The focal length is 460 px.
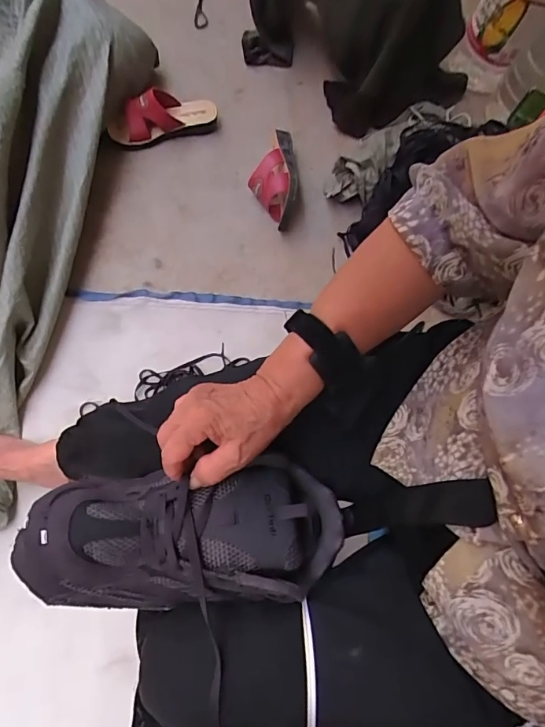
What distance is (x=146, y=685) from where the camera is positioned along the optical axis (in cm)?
36.9

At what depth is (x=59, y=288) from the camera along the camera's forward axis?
2.716ft

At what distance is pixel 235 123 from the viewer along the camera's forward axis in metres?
1.082

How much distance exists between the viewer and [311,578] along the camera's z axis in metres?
0.390

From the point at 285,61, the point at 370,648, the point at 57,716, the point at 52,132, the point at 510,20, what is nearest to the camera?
the point at 370,648

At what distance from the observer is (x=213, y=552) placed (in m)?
0.353

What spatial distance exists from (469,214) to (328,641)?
32.3 centimetres

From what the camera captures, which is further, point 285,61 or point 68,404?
point 285,61

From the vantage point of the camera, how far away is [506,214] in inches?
11.43

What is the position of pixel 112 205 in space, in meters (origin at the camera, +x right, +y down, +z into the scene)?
(-0.334, -0.327, 0.954)

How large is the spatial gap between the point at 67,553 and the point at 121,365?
1.709 feet

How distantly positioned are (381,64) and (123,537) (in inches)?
41.81

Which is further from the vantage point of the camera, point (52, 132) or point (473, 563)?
point (52, 132)

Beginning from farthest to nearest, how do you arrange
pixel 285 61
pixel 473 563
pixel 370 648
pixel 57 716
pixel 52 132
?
pixel 285 61 → pixel 52 132 → pixel 57 716 → pixel 370 648 → pixel 473 563

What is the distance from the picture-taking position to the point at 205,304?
0.896m

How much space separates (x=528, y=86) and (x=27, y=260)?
1102mm

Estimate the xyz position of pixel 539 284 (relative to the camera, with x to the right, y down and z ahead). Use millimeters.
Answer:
(142, -41, 258)

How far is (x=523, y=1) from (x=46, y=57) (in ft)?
3.189

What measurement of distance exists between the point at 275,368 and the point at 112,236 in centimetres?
69.7

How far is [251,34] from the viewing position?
1177mm

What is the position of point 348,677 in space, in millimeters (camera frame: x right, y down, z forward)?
(57, 236, 336)

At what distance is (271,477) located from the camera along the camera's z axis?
15.39 inches
